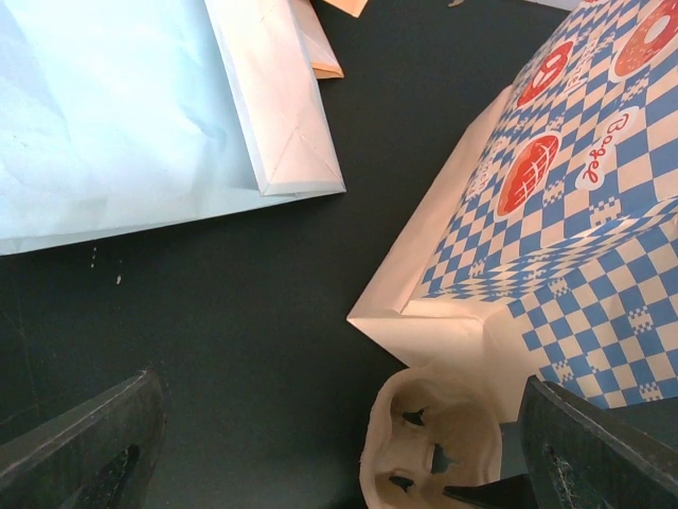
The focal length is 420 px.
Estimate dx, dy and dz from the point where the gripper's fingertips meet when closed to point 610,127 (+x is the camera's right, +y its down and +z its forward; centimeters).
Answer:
(11.1, -8.6, 7.4)

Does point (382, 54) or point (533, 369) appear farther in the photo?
point (382, 54)

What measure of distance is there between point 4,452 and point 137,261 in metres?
0.270

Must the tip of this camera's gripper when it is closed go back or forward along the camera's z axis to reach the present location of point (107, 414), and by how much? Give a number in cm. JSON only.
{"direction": "back", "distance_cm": 2.2}

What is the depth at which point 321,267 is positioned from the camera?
0.354 meters

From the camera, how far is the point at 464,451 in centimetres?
31.1

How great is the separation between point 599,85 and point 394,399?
231mm

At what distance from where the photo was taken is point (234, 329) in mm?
313

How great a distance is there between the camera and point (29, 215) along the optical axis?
0.241 m

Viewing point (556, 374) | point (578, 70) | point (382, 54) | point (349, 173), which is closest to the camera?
point (578, 70)

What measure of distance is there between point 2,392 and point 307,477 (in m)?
0.203

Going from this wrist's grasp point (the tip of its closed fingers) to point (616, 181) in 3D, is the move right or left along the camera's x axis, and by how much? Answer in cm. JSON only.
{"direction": "right", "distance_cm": 10.3}

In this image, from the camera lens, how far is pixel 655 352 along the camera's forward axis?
202 mm

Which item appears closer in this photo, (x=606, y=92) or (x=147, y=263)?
(x=606, y=92)

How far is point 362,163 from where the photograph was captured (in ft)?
1.337

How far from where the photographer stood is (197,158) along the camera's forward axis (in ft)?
1.047

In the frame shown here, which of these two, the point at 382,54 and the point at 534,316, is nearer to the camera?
the point at 534,316

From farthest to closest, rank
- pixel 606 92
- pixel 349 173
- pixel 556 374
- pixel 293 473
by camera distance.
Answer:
1. pixel 349 173
2. pixel 293 473
3. pixel 556 374
4. pixel 606 92

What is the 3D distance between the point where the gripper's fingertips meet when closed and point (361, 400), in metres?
0.243

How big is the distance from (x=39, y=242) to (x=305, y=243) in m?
0.188

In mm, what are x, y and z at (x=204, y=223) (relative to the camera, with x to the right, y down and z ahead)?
(-109, -27, 334)

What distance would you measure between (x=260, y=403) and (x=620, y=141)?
0.265 metres

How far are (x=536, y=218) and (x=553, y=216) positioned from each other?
10 mm

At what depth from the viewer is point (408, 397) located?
31.0 centimetres

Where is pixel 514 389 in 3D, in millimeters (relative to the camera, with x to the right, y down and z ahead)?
(125, 95, 296)

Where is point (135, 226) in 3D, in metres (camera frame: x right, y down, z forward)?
(-0.141, -0.021, 0.284)

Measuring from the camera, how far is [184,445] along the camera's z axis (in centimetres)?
27.6
